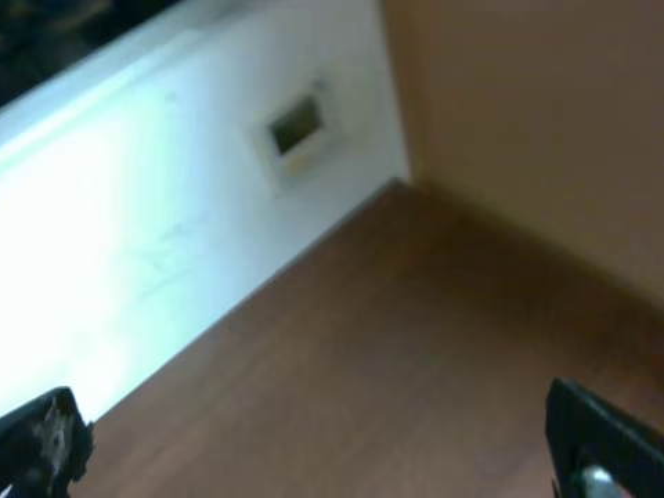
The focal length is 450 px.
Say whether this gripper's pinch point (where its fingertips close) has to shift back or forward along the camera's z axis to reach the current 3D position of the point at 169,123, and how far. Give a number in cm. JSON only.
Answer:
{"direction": "forward", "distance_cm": 38.5}

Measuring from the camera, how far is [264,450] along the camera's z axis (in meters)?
0.551

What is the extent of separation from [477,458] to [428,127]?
47.1cm

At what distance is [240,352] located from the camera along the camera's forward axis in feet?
2.146

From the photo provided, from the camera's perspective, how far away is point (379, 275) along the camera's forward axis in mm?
706

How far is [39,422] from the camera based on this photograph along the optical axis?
2.93 inches

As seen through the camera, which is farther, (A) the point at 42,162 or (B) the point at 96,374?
(B) the point at 96,374

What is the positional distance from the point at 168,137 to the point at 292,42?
0.187 meters

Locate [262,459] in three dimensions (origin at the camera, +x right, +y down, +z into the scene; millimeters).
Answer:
(-86, 259, 544)

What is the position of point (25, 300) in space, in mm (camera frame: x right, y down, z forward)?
(-343, 58, 471)

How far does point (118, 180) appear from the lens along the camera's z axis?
47.4 centimetres

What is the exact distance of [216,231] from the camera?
599 millimetres

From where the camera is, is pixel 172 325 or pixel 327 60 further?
pixel 172 325

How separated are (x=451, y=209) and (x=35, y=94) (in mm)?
615

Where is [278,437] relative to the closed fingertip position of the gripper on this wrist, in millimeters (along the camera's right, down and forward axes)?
(-59, 203, 465)

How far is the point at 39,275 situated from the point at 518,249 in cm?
64.0

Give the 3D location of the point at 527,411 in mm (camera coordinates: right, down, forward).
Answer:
(222, 186, 532)

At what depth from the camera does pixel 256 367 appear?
0.632 meters

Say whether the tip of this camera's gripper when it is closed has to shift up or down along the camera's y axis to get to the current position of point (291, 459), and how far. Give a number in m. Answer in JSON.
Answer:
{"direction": "down", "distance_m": 0.220}

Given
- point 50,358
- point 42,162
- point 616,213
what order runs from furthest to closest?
point 616,213
point 50,358
point 42,162

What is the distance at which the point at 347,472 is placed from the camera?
1.702 feet

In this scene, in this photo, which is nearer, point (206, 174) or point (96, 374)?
point (206, 174)

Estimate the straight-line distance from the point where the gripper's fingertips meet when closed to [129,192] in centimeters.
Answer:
46.3

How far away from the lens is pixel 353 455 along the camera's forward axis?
530 millimetres

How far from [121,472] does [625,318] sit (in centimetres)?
67.2

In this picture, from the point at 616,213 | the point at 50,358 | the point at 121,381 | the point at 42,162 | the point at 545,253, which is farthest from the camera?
the point at 545,253

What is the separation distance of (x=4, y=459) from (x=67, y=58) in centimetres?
48.2
